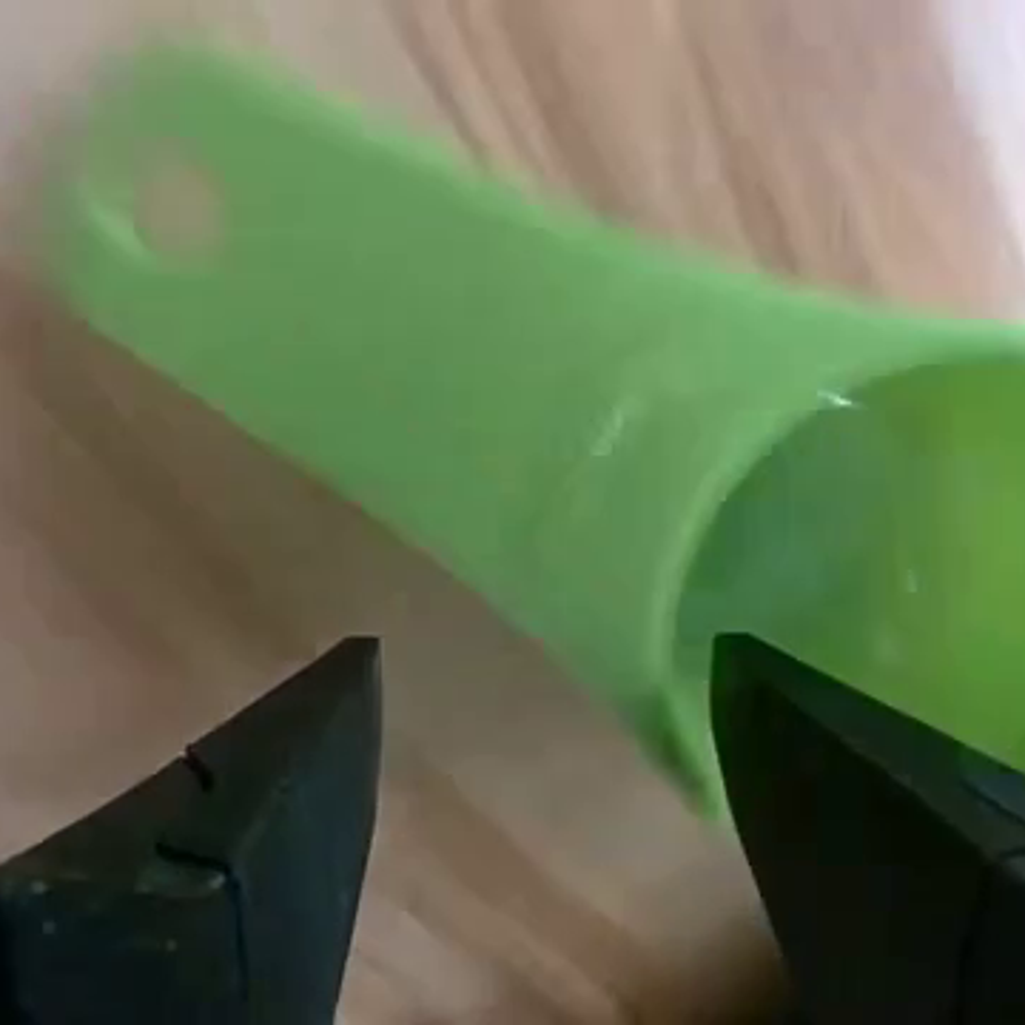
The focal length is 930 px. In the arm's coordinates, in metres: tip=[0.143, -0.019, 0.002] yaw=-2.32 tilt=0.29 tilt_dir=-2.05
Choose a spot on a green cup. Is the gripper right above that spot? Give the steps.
Green cup: at (690, 451)
Where the gripper would land: (510, 610)
Gap right in the picture ~ 0.010 m
Gap up in the picture ~ 0.027 m
Picture right, in the arm's axes = (cos(yaw), sin(yaw)) = (cos(-2.32), sin(-2.32)) = (-0.681, -0.732)
Picture up, in the arm's axes = (-sin(yaw), cos(yaw)) = (0.732, -0.681)
Move = gap right * picture right + gap up * picture up = 0.010 * (-0.681, -0.732) + 0.027 * (0.732, -0.681) = (0.013, -0.026) m
Goal = tip + move = (0.143, -0.019) + (0.013, -0.026) = (0.156, -0.045) m
Length of the move = sqrt(0.013**2 + (-0.026)**2) = 0.029 m
Lined up (within 0.02 m)? 0.029 >= 0.02, so no
